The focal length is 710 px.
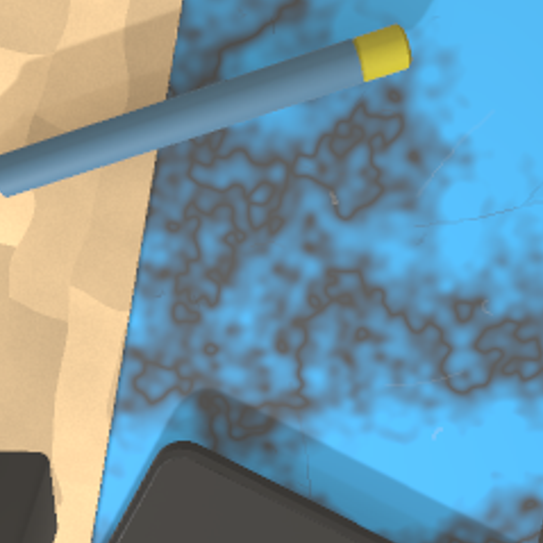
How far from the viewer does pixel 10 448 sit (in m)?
0.212

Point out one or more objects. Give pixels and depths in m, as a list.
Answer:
- marker (191, 114): 0.175 m

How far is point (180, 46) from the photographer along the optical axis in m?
0.184

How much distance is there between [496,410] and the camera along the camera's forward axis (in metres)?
0.213

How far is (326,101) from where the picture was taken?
0.618 ft

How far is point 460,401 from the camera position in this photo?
0.695 feet
